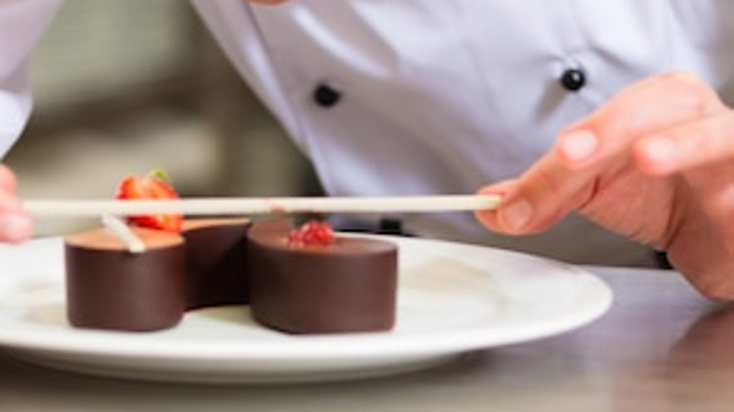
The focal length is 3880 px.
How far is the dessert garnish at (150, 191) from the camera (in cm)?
168.6
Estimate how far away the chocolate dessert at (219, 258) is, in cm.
167.9
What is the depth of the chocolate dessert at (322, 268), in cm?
160.2
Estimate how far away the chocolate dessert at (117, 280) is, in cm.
161.8
